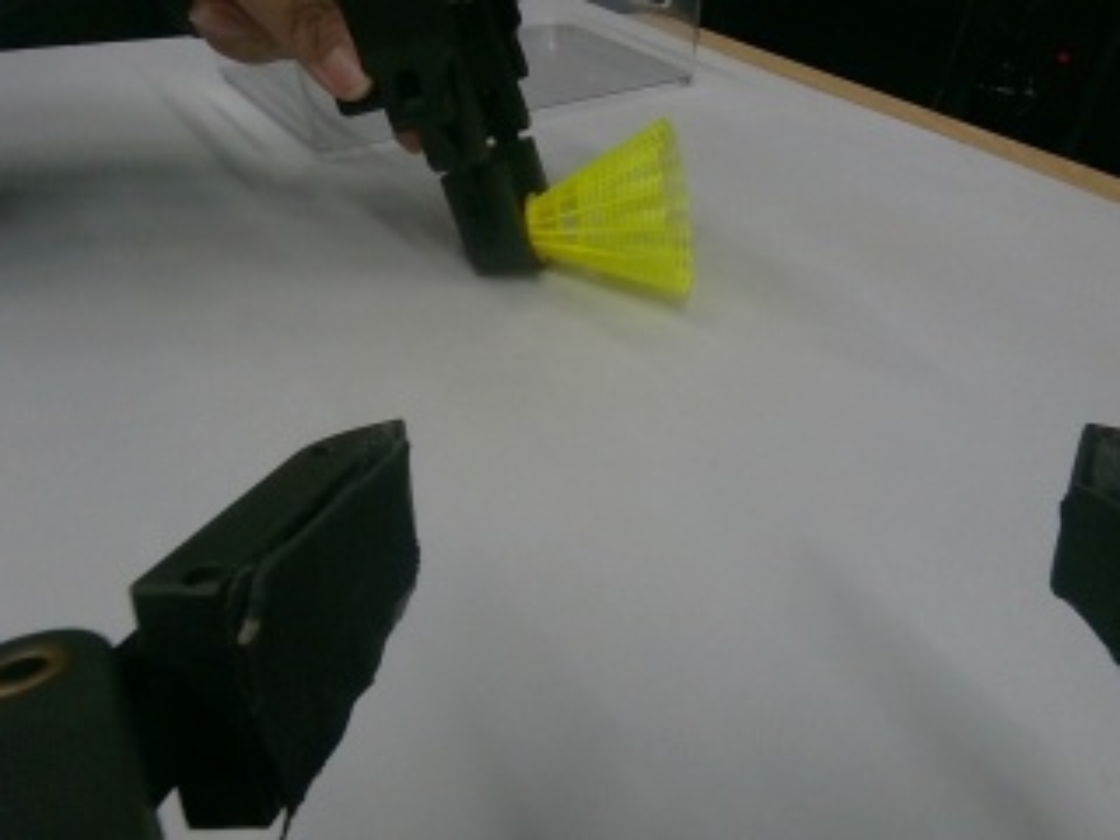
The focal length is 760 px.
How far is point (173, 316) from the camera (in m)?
0.270
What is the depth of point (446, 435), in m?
0.232
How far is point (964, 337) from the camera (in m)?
0.289
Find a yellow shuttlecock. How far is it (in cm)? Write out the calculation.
Pixel: (610, 218)
Endpoints: (526, 221), (686, 206)
Size in pixels = sqrt((686 - 526)^2 + (221 - 206)^2) = 161 px
True size ≈ 6.2 cm
Depth = focal length * true size / size in pixels = 760 * 6.2 / 161 = 29.3 cm
